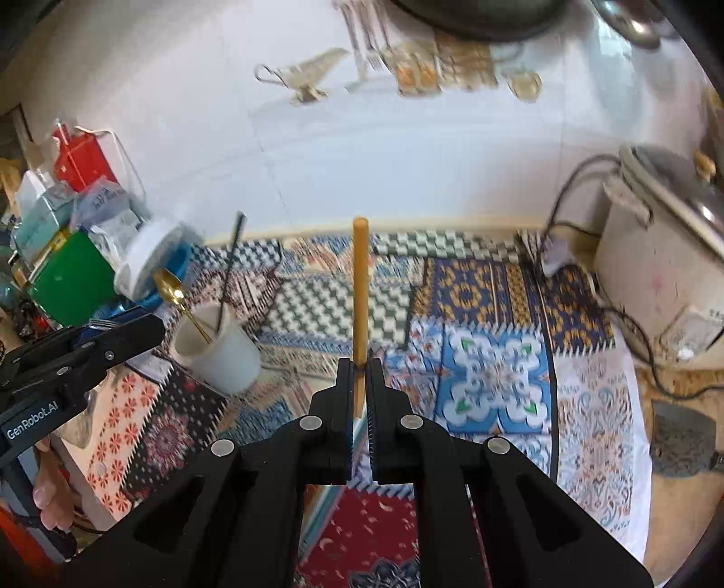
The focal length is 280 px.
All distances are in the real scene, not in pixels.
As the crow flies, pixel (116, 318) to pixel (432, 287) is 35.6 centimetres.
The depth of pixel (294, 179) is 40.3 centimetres.
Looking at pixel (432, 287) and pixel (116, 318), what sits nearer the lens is pixel (116, 318).
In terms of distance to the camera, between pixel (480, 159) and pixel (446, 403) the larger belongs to pixel (480, 159).
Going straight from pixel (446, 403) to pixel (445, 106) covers 34.8 centimetres.
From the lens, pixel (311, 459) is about 6.7 centimetres away.
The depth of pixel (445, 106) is 27.2 centimetres.
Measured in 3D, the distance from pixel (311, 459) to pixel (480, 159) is 38.7 centimetres.
